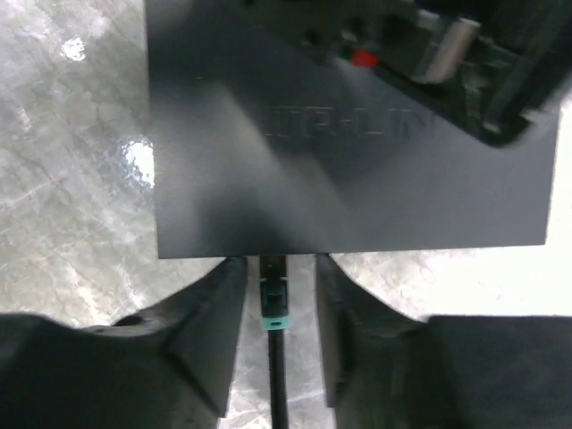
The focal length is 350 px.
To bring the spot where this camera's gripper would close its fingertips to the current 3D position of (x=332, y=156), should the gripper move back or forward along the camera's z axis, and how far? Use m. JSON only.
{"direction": "back", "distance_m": 0.021}

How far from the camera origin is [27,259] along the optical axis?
146 millimetres

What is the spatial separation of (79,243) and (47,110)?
5.5cm

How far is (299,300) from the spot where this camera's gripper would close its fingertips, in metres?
0.028

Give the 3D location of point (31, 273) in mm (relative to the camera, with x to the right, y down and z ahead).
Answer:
(-110, 26, 147)

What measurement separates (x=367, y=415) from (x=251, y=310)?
10.6 cm

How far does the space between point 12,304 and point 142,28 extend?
0.127 m

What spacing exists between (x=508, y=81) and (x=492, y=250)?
0.462 ft

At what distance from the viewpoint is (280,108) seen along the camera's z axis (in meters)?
0.123

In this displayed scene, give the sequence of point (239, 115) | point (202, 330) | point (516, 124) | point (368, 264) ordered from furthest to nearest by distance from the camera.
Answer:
point (368, 264) > point (239, 115) > point (202, 330) > point (516, 124)

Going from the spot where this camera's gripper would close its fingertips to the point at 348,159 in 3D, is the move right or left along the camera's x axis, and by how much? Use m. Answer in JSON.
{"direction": "right", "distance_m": 0.026}

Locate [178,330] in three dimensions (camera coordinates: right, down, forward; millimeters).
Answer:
(-22, 22, 66)

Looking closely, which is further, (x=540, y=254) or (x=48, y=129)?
(x=540, y=254)

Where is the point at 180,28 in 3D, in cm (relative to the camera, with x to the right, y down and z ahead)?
(-3.7, -6.1, 11.5)

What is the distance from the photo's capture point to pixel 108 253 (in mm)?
150

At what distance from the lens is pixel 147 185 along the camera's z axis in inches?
5.80

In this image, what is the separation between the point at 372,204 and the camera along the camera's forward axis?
134 mm

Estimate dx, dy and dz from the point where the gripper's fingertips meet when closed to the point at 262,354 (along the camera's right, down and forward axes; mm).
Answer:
(-9, 48, 17)

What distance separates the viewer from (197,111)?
12.1 cm

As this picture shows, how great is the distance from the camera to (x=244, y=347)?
164 millimetres

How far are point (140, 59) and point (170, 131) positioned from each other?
0.138ft

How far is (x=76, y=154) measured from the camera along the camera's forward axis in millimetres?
142

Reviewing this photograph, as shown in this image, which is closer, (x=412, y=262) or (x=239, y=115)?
(x=239, y=115)

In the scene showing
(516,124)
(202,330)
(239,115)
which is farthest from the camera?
(239,115)

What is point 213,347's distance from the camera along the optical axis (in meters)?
0.091

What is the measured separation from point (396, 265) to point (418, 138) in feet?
0.216

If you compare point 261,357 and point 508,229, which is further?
point 261,357
